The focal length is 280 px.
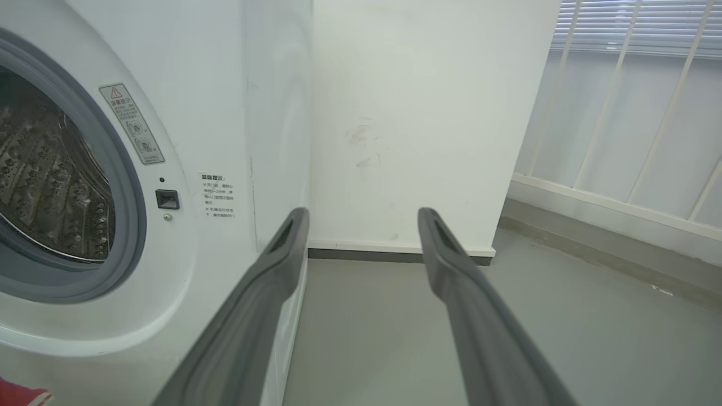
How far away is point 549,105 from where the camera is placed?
4.430ft

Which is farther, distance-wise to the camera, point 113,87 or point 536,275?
point 536,275

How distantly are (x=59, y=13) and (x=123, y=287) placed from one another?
0.313 m

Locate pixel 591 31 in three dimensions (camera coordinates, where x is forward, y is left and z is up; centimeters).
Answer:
(114.1, -98.7, 72.1)

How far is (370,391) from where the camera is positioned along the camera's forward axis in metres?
0.609

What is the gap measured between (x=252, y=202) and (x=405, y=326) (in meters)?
0.649

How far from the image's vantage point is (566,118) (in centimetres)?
131.4

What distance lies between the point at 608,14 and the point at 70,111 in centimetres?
168.0

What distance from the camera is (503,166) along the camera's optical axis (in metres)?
0.935

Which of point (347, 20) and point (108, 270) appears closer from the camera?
point (108, 270)

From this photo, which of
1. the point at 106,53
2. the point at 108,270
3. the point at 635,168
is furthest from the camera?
the point at 635,168

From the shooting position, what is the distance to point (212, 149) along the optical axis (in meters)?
0.269

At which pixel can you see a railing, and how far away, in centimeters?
(610, 94), 116.9 centimeters

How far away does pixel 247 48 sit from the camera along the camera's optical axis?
24.4 centimetres

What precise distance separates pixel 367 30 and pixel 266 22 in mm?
590

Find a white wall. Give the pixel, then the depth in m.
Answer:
(423,112), 0.870 m

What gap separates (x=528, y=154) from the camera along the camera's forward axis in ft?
4.826

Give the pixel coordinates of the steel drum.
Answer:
(44, 185)

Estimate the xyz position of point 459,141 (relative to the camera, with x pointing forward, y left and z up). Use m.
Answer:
(0.904, -0.323, 0.191)

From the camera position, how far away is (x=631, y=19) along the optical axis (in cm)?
104.2

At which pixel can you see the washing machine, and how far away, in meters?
(214, 84), 0.246 meters
